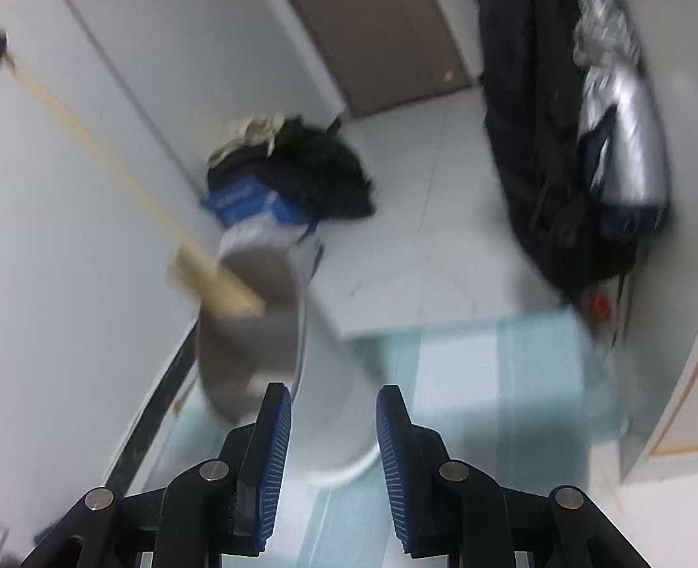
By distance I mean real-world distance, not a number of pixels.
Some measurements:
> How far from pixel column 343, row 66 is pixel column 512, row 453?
2.553 m
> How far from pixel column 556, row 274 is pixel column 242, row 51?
1.905 m
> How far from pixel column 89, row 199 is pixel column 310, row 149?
0.769 m
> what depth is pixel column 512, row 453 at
0.249 m
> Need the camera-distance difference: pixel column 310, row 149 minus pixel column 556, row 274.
0.877 m
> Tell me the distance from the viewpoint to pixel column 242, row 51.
1.687 m
